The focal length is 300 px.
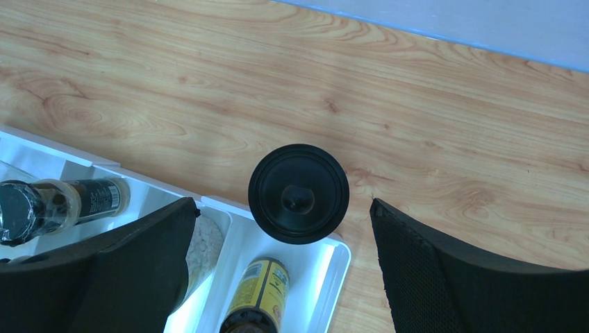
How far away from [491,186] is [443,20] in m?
0.160

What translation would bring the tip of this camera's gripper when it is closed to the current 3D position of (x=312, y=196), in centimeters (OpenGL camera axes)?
(1.8, 0.1, -2.7)

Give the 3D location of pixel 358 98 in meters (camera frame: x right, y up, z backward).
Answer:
(0.065, 0.064, -0.290)

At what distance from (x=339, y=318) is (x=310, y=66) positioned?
0.246 m

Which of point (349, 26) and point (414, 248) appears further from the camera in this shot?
point (349, 26)

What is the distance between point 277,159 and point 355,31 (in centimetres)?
18.2

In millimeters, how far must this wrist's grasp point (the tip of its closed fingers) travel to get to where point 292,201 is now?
25

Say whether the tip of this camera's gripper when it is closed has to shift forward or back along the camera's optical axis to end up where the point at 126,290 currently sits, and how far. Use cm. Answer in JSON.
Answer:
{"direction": "back", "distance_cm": 5.9}

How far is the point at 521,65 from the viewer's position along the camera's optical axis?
0.284 m

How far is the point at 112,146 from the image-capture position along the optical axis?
29.8 cm

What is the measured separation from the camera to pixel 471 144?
0.934 feet

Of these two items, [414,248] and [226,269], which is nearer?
[414,248]

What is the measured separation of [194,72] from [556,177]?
36.3 cm

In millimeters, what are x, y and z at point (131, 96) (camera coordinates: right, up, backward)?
(-161, 68, -298)

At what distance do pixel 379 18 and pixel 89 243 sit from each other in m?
0.291

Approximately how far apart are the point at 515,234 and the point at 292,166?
24.4 centimetres

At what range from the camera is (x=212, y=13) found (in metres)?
0.296

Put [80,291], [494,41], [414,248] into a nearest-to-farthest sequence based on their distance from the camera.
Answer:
[80,291] → [414,248] → [494,41]

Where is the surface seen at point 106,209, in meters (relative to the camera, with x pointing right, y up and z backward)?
(-0.162, -0.040, -0.259)

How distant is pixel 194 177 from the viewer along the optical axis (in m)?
0.294

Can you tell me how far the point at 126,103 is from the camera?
0.298m

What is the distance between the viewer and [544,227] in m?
0.280

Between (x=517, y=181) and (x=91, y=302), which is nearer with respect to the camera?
(x=91, y=302)

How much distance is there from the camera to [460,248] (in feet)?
0.271

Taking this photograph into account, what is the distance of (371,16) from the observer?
0.283 meters

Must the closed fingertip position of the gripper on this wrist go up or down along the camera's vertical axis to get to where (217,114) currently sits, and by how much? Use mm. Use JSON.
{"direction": "up", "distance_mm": 69}

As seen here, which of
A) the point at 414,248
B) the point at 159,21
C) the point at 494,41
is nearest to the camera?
the point at 414,248
